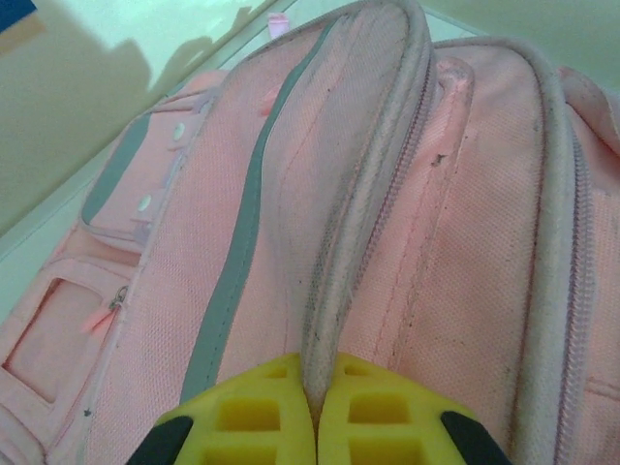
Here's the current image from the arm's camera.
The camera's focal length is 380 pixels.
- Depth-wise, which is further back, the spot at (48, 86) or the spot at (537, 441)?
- The spot at (48, 86)
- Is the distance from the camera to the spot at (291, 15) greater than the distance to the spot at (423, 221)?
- Yep
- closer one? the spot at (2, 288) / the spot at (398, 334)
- The spot at (398, 334)
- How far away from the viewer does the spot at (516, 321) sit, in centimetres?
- 8.5 cm
